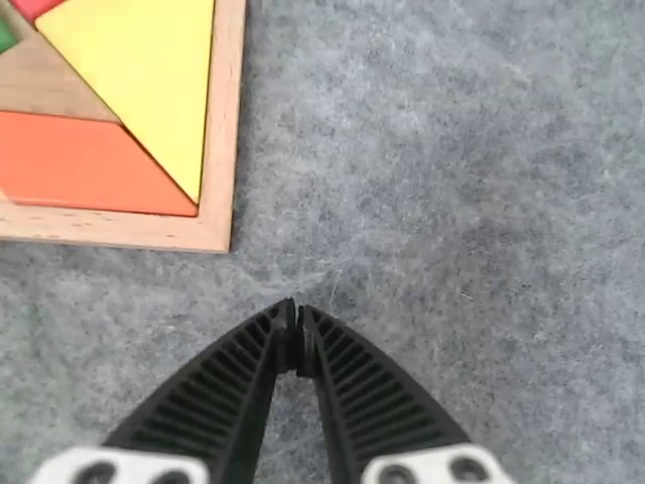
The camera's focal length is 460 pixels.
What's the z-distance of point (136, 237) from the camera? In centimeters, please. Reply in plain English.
Maybe 13.1 cm.
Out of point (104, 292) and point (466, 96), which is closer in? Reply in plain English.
Pretty sure it's point (104, 292).
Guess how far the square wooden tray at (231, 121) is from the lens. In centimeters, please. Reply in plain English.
Somewhere near 14.2 cm.
